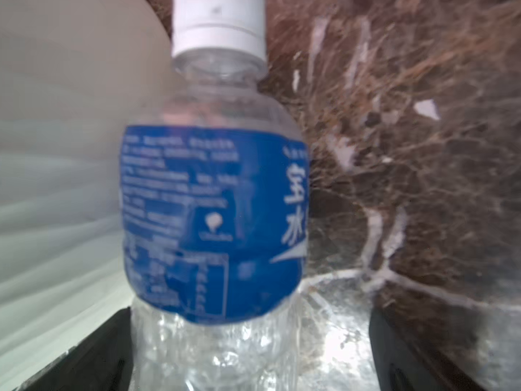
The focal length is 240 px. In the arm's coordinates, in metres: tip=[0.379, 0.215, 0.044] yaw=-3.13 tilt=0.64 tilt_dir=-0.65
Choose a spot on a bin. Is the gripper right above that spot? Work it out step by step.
Bin: at (3, 145)
Going straight down, the gripper lands at: (280, 286)
Gap right in the image: about -0.041 m
Gap up in the image: about 0.062 m
Image right, in the arm's axes = (cos(yaw), sin(yaw)) = (cos(-3.13), sin(-3.13)) = (-1.000, -0.012)
Image up, in the arm's axes = (-sin(yaw), cos(yaw)) = (0.012, -1.000)
Move = gap right * image right + gap up * image up = -0.041 * (-1.000, -0.012) + 0.062 * (0.012, -1.000) = (0.042, -0.062) m
Target = tip + move = (0.379, 0.215) + (0.042, -0.062) = (0.421, 0.153) m
Distance to move = sqrt(0.042^2 + (-0.062)^2) = 0.075 m
Lined up (within 0.02 m)? 0.075 >= 0.02, so no
